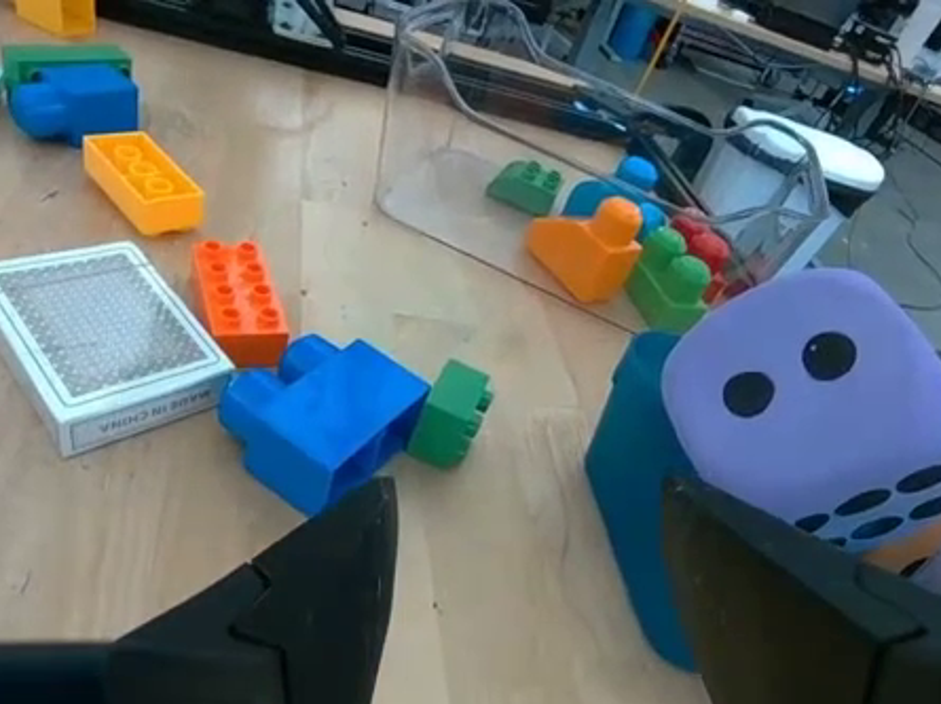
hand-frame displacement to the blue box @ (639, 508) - right: 5.7 centimetres, then down: 7.9 centimetres, then forward: 12.9 centimetres
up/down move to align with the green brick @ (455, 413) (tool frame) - down: 5.0 centimetres
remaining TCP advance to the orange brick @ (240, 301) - 19.6 centimetres
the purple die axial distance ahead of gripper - 9.6 centimetres
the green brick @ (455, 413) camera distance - 27.0 centimetres
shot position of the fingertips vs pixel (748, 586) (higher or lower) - higher
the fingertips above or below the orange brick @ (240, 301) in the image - below
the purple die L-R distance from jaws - right: 10.0 centimetres
